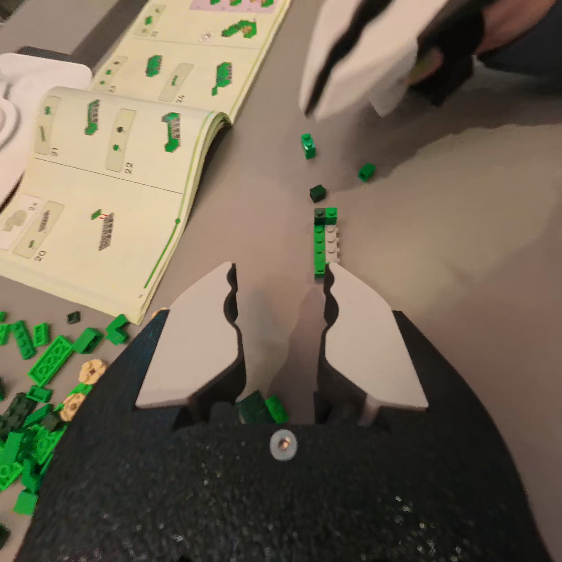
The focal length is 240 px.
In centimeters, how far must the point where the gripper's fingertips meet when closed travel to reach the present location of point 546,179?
20.2

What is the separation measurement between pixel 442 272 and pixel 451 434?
0.431 feet

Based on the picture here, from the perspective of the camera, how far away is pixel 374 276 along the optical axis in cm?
16.4

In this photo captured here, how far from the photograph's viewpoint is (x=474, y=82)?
0.659 feet

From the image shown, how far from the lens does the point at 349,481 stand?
1.75 inches

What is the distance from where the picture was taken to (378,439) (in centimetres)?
5.1

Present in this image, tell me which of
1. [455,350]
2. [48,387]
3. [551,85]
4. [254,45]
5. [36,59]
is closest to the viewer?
[455,350]

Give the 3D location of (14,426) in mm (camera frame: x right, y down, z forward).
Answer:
(-179, 98, 159)

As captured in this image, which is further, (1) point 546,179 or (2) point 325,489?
(1) point 546,179

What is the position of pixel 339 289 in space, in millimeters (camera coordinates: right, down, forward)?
(26, 4, 104)

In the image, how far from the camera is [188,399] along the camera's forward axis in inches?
2.43

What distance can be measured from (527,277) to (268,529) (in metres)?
0.200

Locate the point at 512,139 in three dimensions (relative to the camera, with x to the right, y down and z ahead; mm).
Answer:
(178, -109, 181)

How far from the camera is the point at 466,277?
15.6 centimetres

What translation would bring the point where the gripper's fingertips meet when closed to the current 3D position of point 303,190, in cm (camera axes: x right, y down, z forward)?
(1.8, -6.4, 4.6)

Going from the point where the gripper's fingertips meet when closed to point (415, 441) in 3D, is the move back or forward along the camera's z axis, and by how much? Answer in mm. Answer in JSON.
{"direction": "back", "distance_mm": 90}

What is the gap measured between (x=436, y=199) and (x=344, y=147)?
3.32 inches

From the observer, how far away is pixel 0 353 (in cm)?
17.9

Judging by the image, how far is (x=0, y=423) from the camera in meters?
0.159

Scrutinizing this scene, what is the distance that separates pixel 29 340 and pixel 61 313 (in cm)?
2.7

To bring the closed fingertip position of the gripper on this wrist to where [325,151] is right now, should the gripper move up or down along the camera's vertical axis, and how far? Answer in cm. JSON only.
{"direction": "up", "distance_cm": 10.0}

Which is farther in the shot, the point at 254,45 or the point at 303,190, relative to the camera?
the point at 254,45

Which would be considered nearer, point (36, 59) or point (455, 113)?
point (455, 113)

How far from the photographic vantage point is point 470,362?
0.465 feet

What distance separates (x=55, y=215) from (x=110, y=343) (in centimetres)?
13.5

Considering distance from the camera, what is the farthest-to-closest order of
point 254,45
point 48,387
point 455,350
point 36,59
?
point 36,59 > point 254,45 > point 48,387 > point 455,350

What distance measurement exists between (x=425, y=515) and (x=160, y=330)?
83mm
